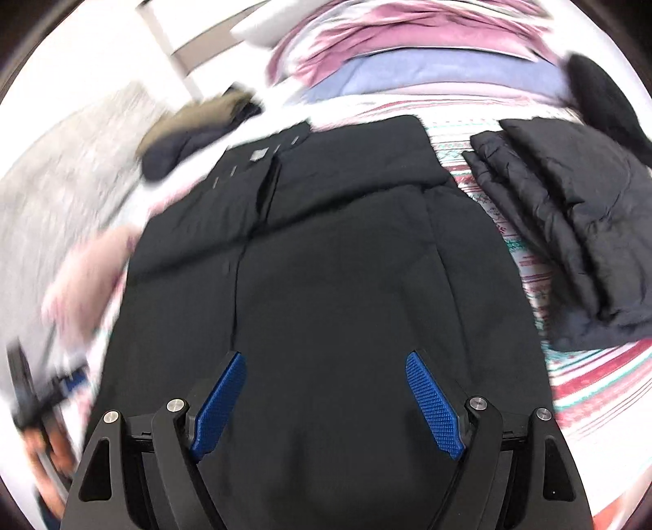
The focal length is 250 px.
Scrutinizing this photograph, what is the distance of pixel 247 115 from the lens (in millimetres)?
740

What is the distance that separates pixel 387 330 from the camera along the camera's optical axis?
0.211 m

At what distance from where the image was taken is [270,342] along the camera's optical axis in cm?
24.0

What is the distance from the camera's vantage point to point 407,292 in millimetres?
222

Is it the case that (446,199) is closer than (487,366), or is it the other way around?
(487,366)

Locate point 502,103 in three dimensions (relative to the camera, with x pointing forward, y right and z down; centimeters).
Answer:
(40.7, 46.4, -47.7)

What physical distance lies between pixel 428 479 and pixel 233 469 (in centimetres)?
17.3

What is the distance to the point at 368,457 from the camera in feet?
0.537

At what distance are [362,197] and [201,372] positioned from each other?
280 mm

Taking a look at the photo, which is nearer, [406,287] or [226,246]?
[406,287]

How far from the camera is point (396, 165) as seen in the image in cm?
30.2

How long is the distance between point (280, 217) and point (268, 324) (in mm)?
147

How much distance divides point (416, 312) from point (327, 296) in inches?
3.40

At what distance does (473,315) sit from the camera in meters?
0.194

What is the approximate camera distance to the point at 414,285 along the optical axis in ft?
0.731

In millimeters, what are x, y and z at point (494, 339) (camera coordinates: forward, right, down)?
(177, 144, 48)

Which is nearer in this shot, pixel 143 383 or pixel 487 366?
pixel 487 366

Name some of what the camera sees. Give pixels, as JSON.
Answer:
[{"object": "dark folded puffer jacket", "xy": [571, 236]}]
